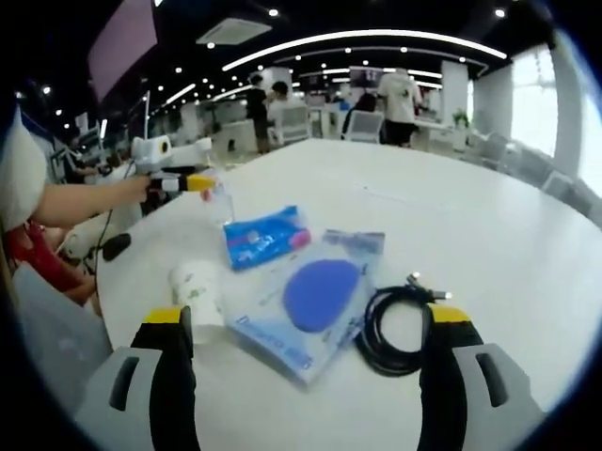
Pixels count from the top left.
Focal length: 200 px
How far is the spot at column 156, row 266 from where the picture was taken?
approximately 28.4 cm
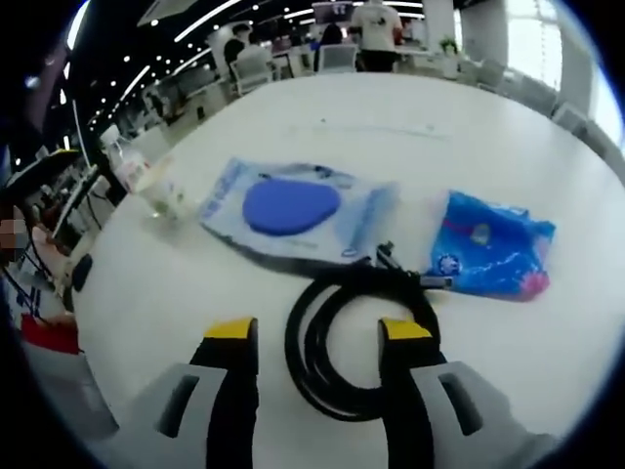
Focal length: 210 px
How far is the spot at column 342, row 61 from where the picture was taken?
approximately 166.1 cm
